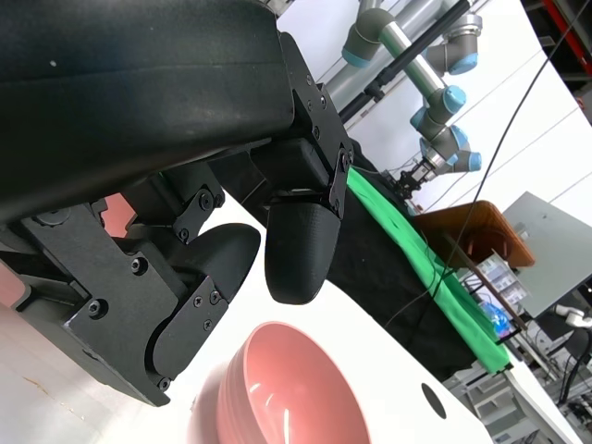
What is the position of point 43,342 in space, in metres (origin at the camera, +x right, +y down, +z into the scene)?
(-0.135, 0.063, 0.190)

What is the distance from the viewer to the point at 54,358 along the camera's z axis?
18.8cm

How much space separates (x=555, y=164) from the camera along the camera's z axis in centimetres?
196.7

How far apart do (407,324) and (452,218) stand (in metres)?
0.36

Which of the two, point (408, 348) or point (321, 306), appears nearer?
point (321, 306)

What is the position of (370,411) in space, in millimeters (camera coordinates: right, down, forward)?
(77, 212, 407)

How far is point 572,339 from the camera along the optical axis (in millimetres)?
2419

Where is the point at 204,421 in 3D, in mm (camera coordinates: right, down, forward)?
(-62, 128, 233)

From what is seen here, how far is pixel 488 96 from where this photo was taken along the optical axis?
72.64 inches

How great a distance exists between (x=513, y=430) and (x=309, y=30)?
6.687 ft

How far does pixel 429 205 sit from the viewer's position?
1864 mm

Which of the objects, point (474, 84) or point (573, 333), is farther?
point (573, 333)

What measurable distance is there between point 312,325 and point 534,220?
1.34 metres

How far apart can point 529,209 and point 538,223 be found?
0.09 metres

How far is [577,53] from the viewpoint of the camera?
282.6 centimetres

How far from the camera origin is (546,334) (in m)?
2.63

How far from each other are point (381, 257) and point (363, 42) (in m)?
1.31

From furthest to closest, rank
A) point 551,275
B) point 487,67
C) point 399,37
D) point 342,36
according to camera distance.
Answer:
point 342,36
point 487,67
point 399,37
point 551,275

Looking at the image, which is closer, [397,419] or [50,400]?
[50,400]

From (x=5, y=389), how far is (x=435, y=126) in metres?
1.24

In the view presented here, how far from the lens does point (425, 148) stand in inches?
49.54

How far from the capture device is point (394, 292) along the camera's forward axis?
0.87m

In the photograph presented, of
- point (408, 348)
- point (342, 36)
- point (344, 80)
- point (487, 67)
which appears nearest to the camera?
point (408, 348)
